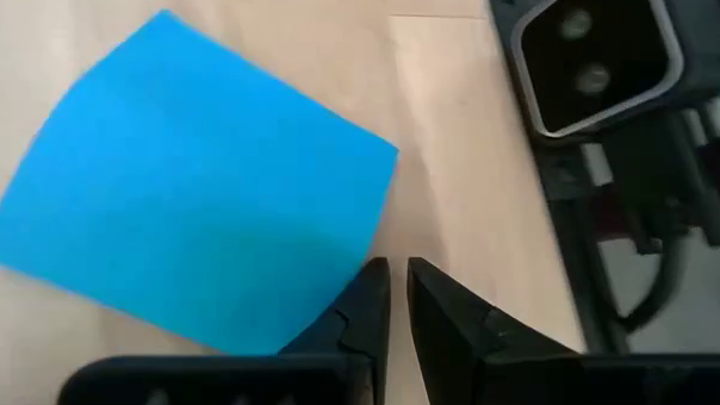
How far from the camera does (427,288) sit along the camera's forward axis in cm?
8.4

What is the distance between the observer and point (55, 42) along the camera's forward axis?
9.3cm

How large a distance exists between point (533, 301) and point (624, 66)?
0.071m

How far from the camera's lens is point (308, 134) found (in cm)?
10.5

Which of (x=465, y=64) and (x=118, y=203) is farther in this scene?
(x=465, y=64)

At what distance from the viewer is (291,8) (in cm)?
11.4

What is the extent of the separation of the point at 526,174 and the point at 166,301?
110mm

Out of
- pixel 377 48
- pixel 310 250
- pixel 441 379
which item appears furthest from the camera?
pixel 377 48

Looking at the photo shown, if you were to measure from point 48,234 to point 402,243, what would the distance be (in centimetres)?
8.3

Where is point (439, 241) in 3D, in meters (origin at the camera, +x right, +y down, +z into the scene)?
(0.022, 0.011, 0.109)

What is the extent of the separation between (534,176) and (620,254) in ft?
0.131

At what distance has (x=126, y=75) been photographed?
3.71 inches

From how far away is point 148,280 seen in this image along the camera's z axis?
86 mm

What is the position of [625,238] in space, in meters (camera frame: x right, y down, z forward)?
(0.090, 0.012, 0.130)

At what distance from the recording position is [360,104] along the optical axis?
0.112 meters

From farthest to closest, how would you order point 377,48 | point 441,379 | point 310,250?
point 377,48, point 310,250, point 441,379

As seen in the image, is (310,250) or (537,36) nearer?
(310,250)

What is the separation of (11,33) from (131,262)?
0.063m

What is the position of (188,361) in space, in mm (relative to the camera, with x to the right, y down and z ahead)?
(-16, 14, 35)

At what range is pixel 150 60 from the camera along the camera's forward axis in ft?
0.316

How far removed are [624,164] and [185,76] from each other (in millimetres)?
129

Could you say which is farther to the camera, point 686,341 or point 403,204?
point 686,341

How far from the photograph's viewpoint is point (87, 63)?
9.2cm
